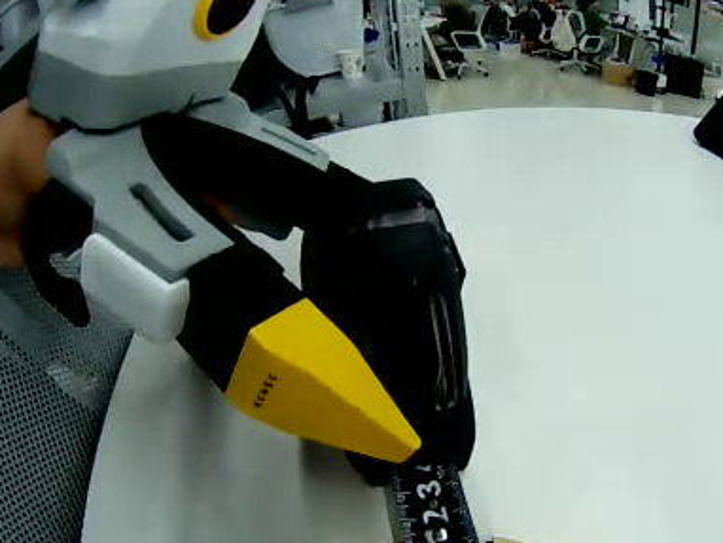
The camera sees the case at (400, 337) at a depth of 10.2 cm.
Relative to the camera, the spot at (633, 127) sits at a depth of 37.9 cm.
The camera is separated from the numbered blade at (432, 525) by 10.2 cm.
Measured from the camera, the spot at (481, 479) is 12.1 cm away.
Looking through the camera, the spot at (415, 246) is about 10.1 cm away.
